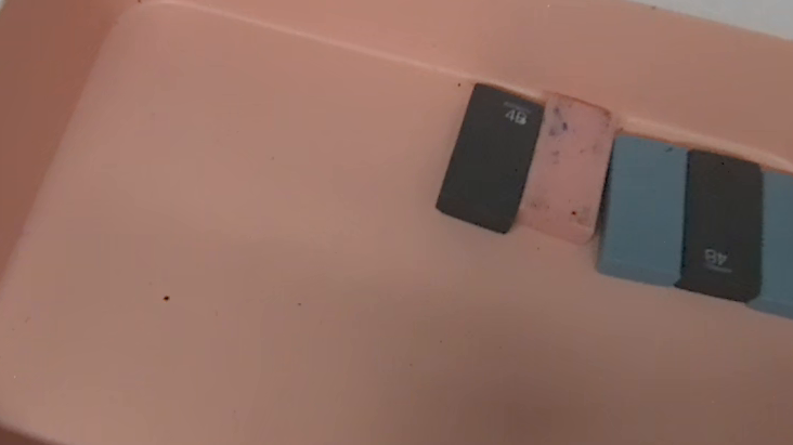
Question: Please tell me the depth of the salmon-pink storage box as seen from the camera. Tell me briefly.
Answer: The salmon-pink storage box sits 21.8 cm from the camera.

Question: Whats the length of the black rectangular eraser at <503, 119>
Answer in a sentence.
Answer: In real life, the black rectangular eraser at <503, 119> is about 4.6 cm long.

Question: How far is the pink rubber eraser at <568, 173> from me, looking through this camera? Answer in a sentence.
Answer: Seen from the camera, the pink rubber eraser at <568, 173> lies at a depth of 23.6 cm.

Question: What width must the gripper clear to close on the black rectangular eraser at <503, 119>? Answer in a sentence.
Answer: A grasp on the black rectangular eraser at <503, 119> requires a jaw opening of about 2.5 cm.

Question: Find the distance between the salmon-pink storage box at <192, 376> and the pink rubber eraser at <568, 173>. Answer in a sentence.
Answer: The distance separating the salmon-pink storage box at <192, 376> and the pink rubber eraser at <568, 173> is roughly 13.2 cm.

